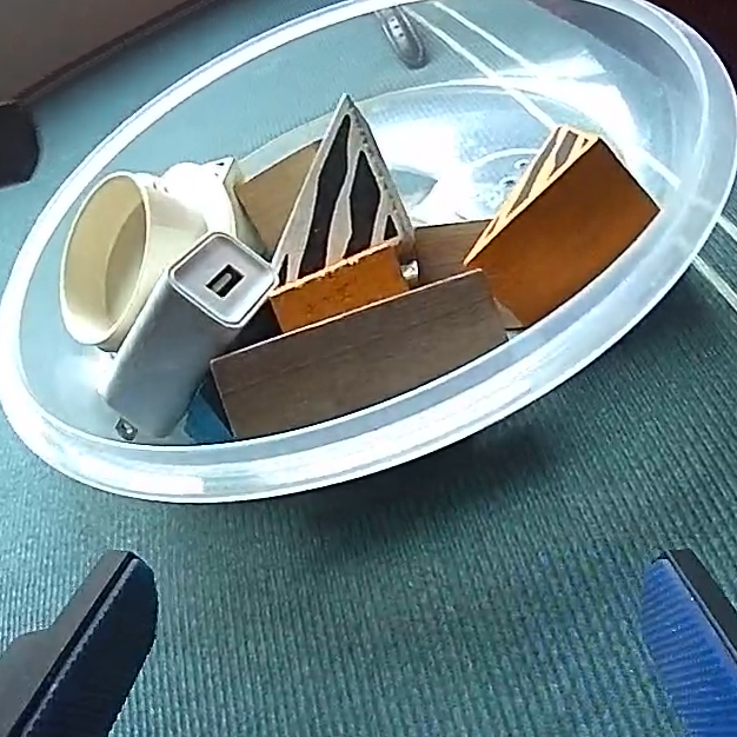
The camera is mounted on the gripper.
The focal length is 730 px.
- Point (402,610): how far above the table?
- 0.0 in
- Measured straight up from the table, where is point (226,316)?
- 1.5 in
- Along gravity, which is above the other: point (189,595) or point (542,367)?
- Point (542,367)
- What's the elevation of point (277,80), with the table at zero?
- 0.7 in
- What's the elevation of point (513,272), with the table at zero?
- 0.8 in
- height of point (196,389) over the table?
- 1.0 in
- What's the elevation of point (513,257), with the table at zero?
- 1.0 in
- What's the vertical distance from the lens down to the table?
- 5.1 in
